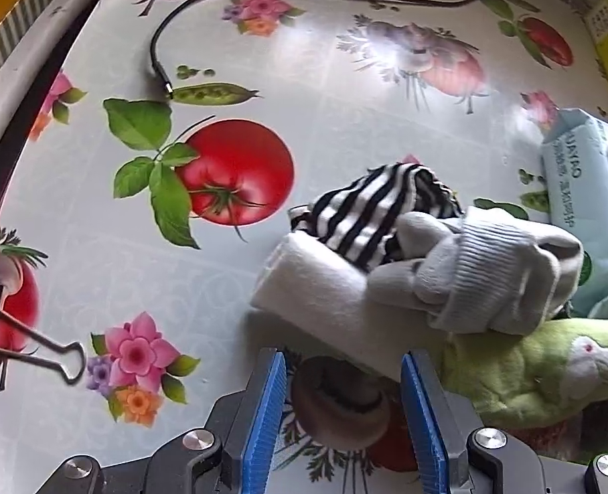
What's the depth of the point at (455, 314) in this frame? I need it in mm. 165 millimetres
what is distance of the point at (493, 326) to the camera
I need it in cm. 17.1 centimetres
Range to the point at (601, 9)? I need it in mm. 341 millimetres
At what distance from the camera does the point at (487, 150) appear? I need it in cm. 26.9 centimetres
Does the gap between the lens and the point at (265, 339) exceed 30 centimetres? No
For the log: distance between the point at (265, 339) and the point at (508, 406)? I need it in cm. 12.7 centimetres
